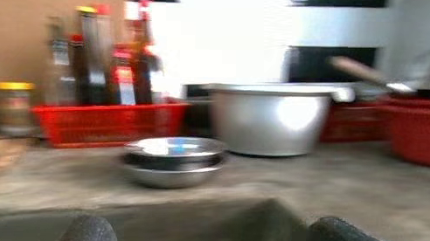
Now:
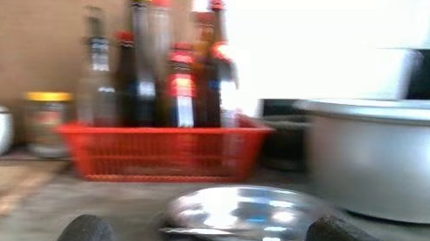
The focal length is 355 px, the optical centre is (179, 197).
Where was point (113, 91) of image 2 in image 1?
[71, 80]
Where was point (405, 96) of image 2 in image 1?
[287, 80]
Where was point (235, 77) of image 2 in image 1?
[161, 67]
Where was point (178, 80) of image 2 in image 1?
[119, 71]
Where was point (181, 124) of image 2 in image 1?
[124, 103]
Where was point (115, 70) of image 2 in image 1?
[72, 64]
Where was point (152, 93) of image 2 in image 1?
[101, 81]
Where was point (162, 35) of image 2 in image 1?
[105, 37]
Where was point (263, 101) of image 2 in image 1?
[186, 87]
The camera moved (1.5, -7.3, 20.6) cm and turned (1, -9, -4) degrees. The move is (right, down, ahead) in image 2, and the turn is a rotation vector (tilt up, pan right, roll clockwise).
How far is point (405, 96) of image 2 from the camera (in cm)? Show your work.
In image 1: (287, 80)
Lens distortion: small
Without the rotation = (287, 80) rotated by (-1, 9, 4) degrees = (359, 90)
Disparity in x = 359 - 405 = -46 px
Pixels from centre = 359 - 179 = 180 px
Depth = (focal length * move right - pixels from centre * move ahead) / disparity = (355 * 1.5 - 180 * 20.6) / (-46) = (532.5 - 3708) / (-46) = -3175.5 / (-46) = 69.0 cm
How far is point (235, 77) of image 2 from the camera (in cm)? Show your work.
In image 1: (161, 67)
Lens distortion: small
Without the rotation = (161, 67) rotated by (-1, 9, 4) degrees = (226, 74)
Disparity in x = 226 - 235 = -9 px, too small to triangulate
Depth by eye ~ 51.0 cm
